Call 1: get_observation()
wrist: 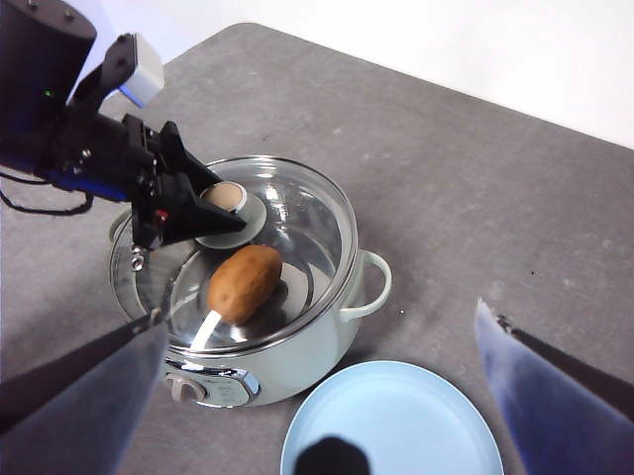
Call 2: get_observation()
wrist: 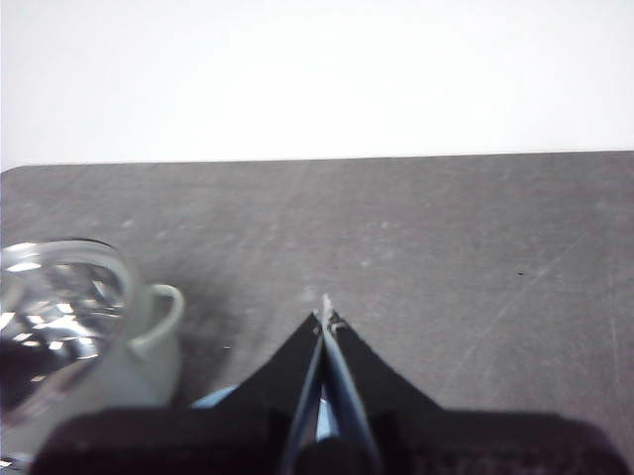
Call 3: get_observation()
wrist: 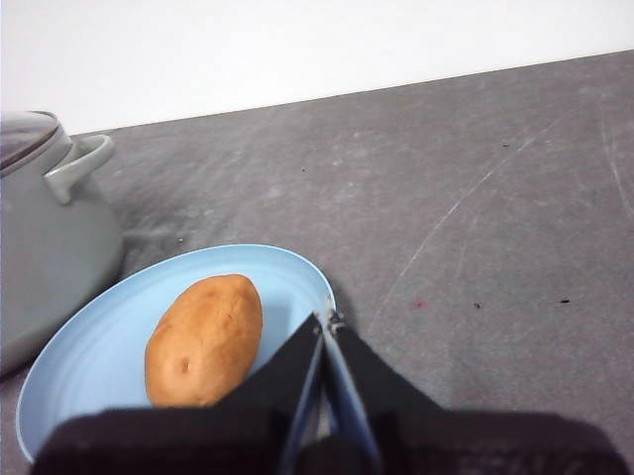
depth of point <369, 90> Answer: 0.754 metres
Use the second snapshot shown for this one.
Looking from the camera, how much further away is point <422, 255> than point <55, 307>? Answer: 0.102 metres
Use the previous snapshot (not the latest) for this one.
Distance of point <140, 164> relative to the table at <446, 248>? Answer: 0.634 metres
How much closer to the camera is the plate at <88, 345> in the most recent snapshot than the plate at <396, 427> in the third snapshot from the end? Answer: 0.127 metres
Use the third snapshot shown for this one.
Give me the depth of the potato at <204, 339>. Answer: 0.243 metres
